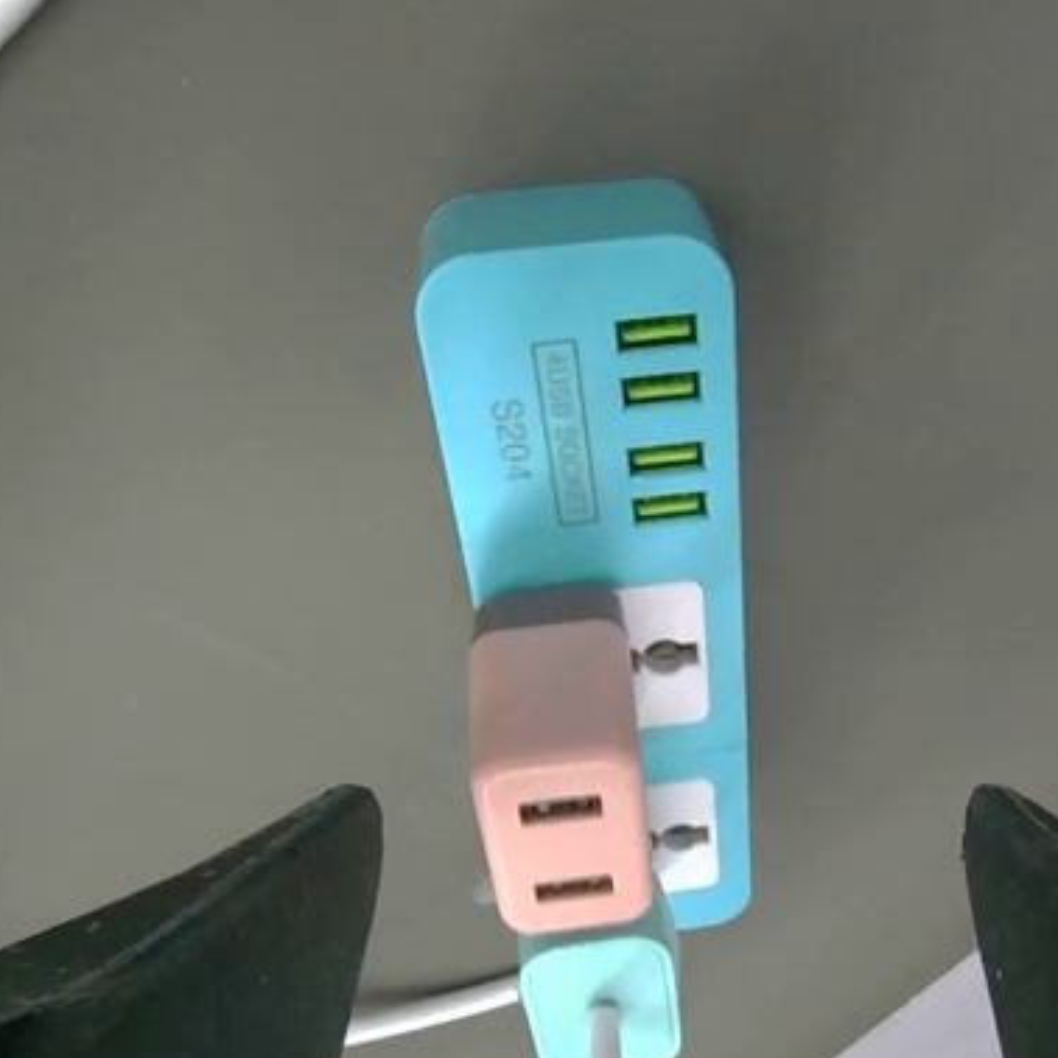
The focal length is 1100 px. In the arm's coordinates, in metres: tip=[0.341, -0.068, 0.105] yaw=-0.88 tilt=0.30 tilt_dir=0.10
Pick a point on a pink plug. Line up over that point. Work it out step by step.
Pink plug: at (552, 776)
Going straight down, the gripper lands at: (637, 668)
Offset right in the image ~ -0.014 m
Offset up in the image ~ -0.006 m
Image right, in the arm's axes = (cos(yaw), sin(yaw)) = (cos(-0.88), sin(-0.88)) = (0.637, -0.771)
Image up, in the arm's axes = (-sin(yaw), cos(yaw)) = (0.771, 0.637)
Move = offset right * image right + offset up * image up = -0.014 * (0.637, -0.771) + (-0.006) * (0.771, 0.637) = (-0.014, 0.007) m
Target = tip + move = (0.341, -0.068) + (-0.014, 0.007) = (0.327, -0.061) m
Length of the move = sqrt((-0.014)**2 + 0.007**2) = 0.016 m
Lined up already (within 0.02 m)? 0.016 < 0.02, so yes
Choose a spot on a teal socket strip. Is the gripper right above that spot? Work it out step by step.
Teal socket strip: at (589, 340)
Going straight down, the gripper lands at: (637, 668)
Offset right in the image ~ -0.003 m
Offset up in the image ~ 0.044 m
Image right, in the arm's axes = (cos(yaw), sin(yaw)) = (cos(-0.88), sin(-0.88)) = (0.637, -0.771)
Image up, in the arm's axes = (-sin(yaw), cos(yaw)) = (0.771, 0.637)
Move = offset right * image right + offset up * image up = -0.003 * (0.637, -0.771) + 0.044 * (0.771, 0.637) = (0.032, 0.030) m
Target = tip + move = (0.341, -0.068) + (0.032, 0.030) = (0.373, -0.038) m
Length of the move = sqrt(0.032**2 + 0.030**2) = 0.044 m
Lined up (within 0.02 m)? 0.044 >= 0.02, so no
